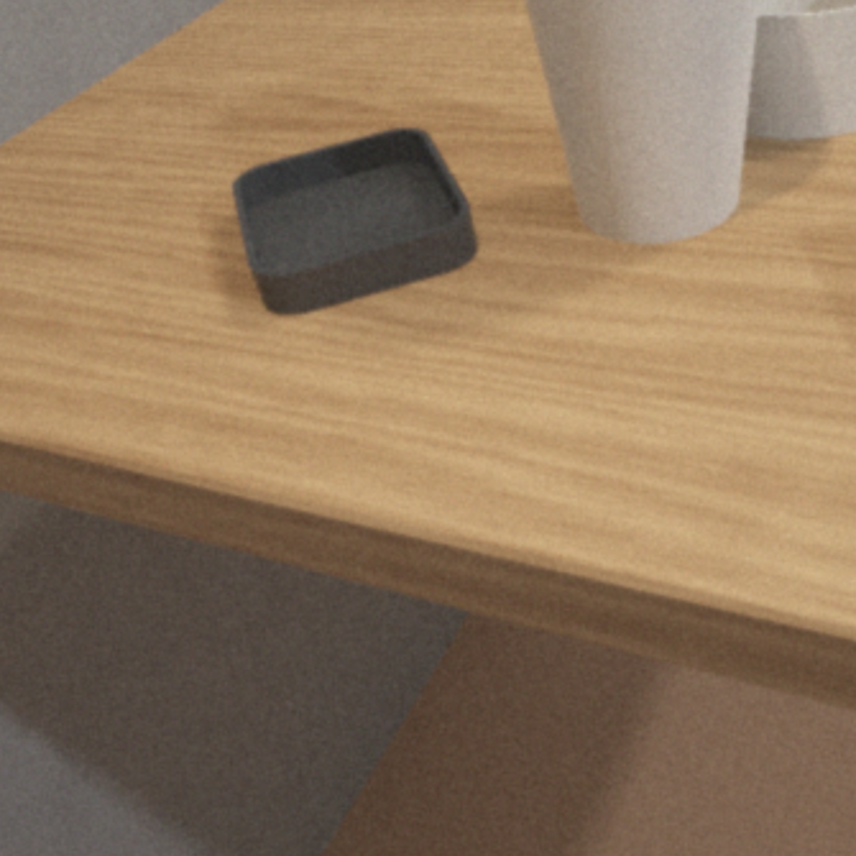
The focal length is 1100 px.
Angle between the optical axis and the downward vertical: 52 degrees
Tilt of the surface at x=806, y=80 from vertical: 1 degree
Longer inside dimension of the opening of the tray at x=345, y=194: 3.3 inches
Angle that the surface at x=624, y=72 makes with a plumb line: 7 degrees
